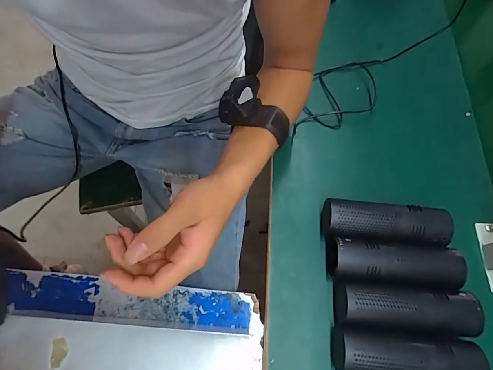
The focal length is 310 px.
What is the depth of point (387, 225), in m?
0.41
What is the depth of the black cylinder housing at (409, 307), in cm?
40.0
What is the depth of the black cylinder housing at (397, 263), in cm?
42.4
